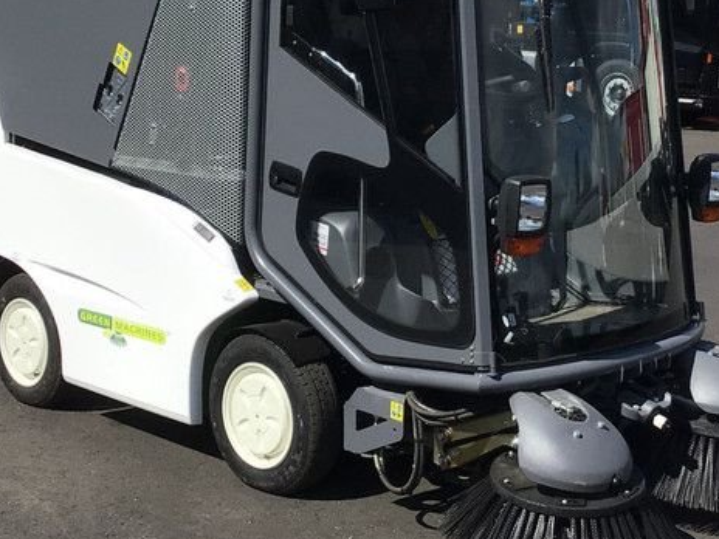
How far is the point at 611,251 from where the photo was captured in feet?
15.9

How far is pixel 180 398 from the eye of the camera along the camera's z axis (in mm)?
5407

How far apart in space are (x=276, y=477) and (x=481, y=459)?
77 cm

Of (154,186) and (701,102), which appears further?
(701,102)

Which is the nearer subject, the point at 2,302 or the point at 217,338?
the point at 217,338

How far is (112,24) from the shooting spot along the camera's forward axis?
5.55 m

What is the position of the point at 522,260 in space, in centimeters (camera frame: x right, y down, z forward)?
(55, -3, 455)

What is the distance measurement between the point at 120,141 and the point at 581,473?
238cm

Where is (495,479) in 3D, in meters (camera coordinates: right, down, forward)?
(0.44, 0.68, 4.49)

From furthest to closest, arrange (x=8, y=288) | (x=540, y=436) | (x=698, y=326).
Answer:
(x=8, y=288), (x=698, y=326), (x=540, y=436)

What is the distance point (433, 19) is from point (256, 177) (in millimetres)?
985

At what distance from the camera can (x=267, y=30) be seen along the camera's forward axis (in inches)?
192

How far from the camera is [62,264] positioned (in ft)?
19.4

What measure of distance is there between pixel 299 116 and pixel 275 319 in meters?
0.83

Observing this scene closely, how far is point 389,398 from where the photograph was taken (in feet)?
15.8

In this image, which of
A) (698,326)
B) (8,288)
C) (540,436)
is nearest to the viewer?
(540,436)

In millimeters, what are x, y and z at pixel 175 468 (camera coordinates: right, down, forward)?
(-742, 802, 5594)

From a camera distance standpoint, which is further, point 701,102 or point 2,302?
point 701,102

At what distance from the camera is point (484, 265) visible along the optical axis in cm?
443

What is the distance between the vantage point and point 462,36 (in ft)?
14.2

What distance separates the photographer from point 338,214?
15.8 ft

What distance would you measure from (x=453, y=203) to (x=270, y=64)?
923 millimetres

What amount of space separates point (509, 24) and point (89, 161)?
210 centimetres
